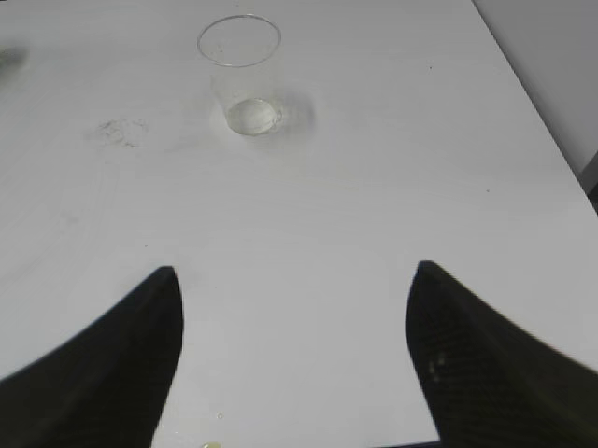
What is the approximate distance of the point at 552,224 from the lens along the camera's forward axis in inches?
15.06

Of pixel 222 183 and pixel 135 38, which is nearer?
pixel 222 183

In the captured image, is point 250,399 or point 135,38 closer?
point 250,399

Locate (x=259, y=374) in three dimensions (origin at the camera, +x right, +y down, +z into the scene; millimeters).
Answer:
(-29, 115, 316)

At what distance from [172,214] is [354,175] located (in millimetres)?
164

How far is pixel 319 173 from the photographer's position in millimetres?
417

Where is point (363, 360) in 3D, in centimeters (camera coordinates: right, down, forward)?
(4.3, 10.7, 32.0)

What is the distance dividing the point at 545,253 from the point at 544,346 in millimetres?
321

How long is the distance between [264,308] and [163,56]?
1.068ft

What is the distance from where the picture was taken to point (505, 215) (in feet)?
1.27

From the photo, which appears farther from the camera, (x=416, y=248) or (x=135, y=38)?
(x=135, y=38)

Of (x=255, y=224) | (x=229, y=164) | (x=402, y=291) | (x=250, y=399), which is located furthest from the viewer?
(x=229, y=164)

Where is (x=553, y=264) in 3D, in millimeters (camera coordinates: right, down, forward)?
(197, 45, 362)

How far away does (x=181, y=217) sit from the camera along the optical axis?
15.41 inches

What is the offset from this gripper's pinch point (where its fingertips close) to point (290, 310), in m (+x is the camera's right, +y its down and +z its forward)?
(-0.007, 0.052, 0.221)

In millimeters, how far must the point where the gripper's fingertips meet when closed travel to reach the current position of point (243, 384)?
217

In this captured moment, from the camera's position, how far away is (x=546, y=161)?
0.42 meters

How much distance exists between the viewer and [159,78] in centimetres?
49.5

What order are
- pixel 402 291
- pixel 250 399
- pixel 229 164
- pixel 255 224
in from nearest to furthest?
pixel 250 399 < pixel 402 291 < pixel 255 224 < pixel 229 164

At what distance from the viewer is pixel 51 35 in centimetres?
54.1

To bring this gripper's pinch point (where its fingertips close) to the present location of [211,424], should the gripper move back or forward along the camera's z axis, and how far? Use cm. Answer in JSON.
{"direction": "forward", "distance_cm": 17.8}

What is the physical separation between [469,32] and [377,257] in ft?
1.06

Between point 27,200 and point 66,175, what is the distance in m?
0.04

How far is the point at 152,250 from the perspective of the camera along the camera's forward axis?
0.37m

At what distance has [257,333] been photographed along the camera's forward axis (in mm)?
333

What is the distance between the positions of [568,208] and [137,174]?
377mm

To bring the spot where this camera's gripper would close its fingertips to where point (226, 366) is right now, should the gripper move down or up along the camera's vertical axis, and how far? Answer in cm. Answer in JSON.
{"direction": "down", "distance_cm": 8.5}
